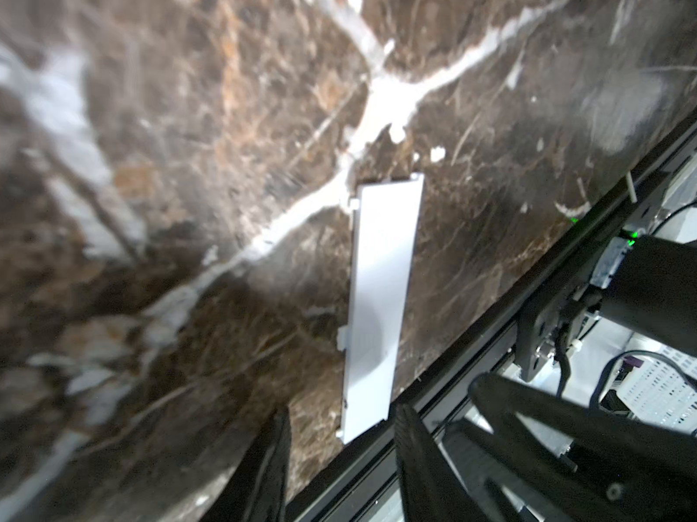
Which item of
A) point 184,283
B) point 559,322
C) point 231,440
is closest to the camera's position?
point 184,283

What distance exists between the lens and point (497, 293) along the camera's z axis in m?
0.16

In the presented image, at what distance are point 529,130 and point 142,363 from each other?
0.15m

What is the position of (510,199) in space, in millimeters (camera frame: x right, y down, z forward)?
(72, -26, 133)

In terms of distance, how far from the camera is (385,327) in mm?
111

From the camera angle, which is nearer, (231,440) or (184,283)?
(184,283)

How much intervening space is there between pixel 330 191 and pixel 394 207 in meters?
0.03

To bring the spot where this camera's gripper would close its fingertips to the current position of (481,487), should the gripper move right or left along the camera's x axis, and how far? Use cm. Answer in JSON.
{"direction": "right", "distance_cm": 4.9}

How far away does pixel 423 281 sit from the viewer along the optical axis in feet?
0.38

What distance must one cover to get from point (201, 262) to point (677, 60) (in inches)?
11.87

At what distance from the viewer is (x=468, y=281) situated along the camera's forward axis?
13.6cm

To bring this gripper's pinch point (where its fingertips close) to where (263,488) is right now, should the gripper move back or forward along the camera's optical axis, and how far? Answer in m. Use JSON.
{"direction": "back", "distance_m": 0.030}

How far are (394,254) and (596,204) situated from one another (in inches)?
7.96

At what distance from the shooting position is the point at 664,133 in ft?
0.77

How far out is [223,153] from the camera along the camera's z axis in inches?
2.30

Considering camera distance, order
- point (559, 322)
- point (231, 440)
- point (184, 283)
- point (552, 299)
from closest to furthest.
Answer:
1. point (184, 283)
2. point (231, 440)
3. point (552, 299)
4. point (559, 322)

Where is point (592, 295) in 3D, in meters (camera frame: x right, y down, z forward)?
(0.173, 0.023, 0.216)

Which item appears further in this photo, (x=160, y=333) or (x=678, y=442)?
(x=678, y=442)

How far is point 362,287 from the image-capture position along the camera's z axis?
0.316ft

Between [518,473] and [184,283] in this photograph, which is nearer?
[184,283]

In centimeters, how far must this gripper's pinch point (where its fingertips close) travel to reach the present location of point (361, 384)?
2.1

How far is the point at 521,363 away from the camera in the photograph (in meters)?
0.21

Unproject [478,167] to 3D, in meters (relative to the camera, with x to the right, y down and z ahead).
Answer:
(0.048, -0.033, 0.110)

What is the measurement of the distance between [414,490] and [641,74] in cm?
23.2

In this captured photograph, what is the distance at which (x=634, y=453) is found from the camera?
9.4 cm

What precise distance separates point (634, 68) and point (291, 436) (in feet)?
0.78

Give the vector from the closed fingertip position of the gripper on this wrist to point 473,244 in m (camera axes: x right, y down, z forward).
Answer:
(0.057, -0.055, 0.031)
